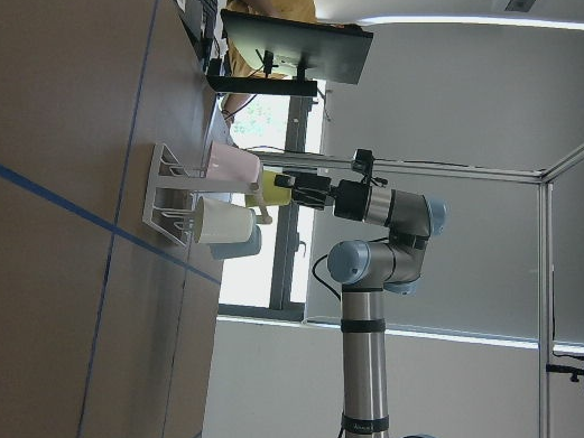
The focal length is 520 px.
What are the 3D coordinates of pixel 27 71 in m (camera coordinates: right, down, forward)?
(-0.242, -0.135, 0.484)

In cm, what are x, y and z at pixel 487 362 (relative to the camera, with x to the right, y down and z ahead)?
(91.0, 67.0, 240.4)

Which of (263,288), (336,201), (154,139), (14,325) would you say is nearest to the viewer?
(14,325)

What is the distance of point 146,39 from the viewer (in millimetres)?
767

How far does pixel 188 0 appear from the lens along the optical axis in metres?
1.08

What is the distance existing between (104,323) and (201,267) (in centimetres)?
52.7

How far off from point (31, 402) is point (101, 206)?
0.24m

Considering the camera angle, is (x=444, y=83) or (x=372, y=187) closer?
(x=372, y=187)

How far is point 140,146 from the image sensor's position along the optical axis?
78.3 cm

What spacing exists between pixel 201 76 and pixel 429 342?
181.6 cm

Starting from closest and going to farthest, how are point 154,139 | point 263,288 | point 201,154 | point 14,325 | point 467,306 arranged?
point 14,325, point 154,139, point 201,154, point 467,306, point 263,288

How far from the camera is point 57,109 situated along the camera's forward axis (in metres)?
0.54

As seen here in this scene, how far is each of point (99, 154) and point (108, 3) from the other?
0.18 meters

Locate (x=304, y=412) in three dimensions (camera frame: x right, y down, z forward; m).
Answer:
(0.058, 0.905, 2.429)

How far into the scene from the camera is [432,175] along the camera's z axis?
150.5 cm

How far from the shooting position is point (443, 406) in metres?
2.39

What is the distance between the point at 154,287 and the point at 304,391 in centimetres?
172.0

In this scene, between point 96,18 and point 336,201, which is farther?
point 336,201

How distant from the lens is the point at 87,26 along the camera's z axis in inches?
23.30

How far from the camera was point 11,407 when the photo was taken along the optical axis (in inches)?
19.98

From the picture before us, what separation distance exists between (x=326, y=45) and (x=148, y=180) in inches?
21.36

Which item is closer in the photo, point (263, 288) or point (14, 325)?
point (14, 325)

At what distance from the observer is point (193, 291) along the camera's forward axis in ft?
3.87
